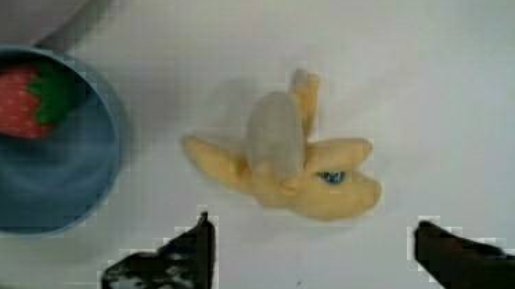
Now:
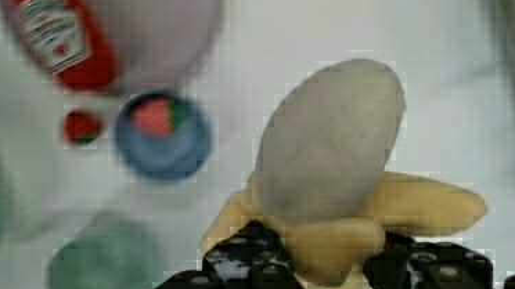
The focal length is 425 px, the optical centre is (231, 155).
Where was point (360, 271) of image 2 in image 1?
moved
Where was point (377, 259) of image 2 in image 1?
on the gripper
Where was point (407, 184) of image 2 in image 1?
moved
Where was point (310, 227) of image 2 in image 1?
moved
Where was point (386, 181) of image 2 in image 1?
moved
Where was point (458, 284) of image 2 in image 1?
on the gripper
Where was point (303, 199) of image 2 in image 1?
moved
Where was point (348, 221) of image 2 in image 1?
moved
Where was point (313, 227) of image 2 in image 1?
moved
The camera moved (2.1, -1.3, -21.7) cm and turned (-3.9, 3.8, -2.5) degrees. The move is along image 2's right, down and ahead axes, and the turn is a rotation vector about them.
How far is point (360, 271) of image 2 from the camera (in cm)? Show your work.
Match in image 1: it moved, so can't triangulate
Estimated depth: about 14.6 cm
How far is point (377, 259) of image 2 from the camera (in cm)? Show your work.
Match in image 1: it moves with the camera, so can't triangulate
Estimated depth: about 14.8 cm
